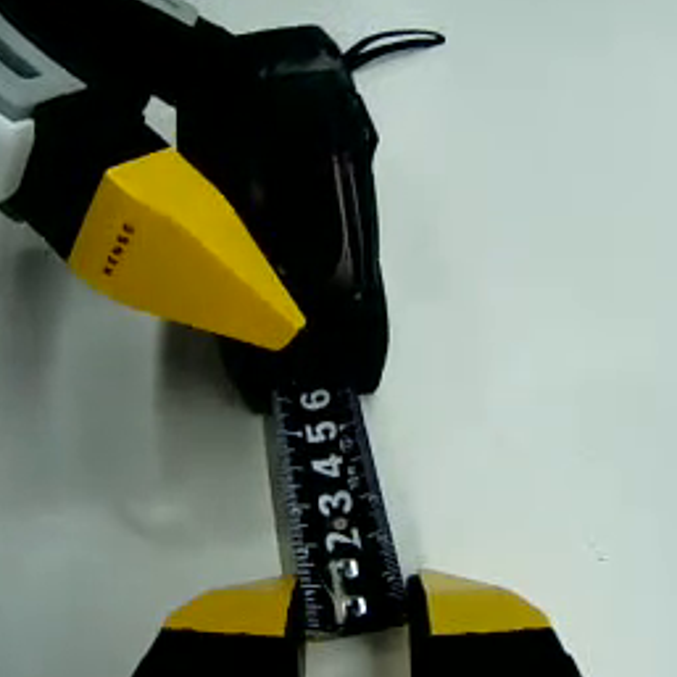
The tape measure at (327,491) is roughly 1.0 in across.
